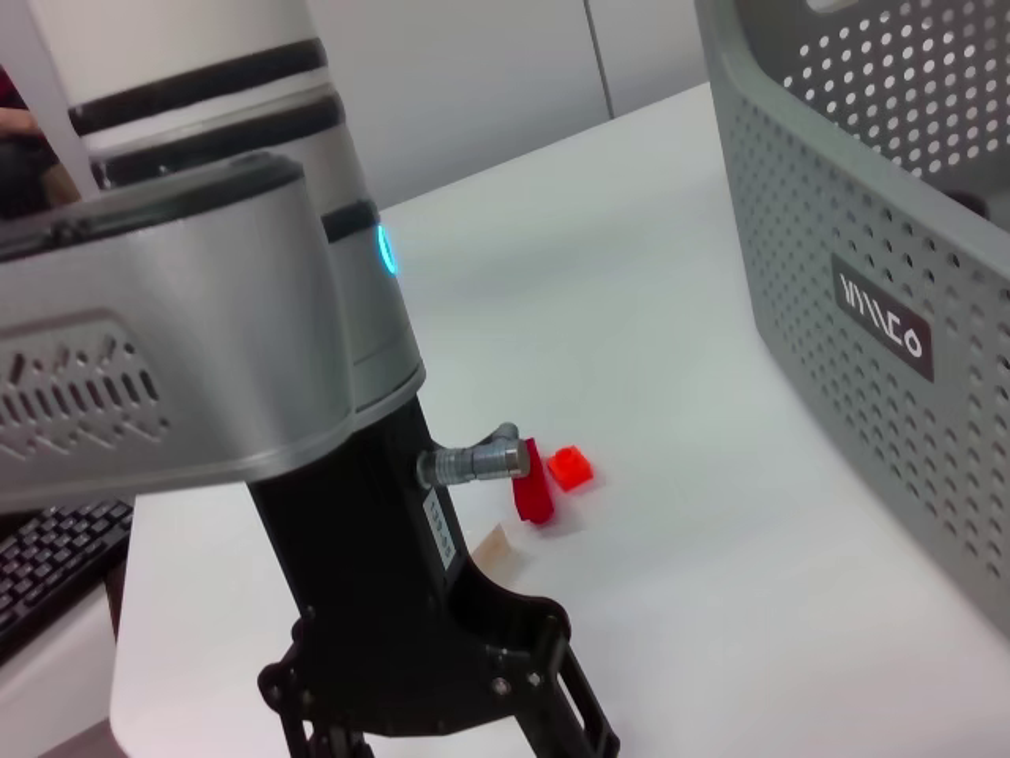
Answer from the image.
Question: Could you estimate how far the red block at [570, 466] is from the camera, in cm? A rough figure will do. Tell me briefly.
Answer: The distance between the lens and the red block at [570, 466] is 43 cm.

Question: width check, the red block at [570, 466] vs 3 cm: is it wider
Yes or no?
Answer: no

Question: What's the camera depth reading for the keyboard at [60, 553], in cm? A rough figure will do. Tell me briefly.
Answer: In this image, the depth of the keyboard at [60, 553] is roughly 82 cm.

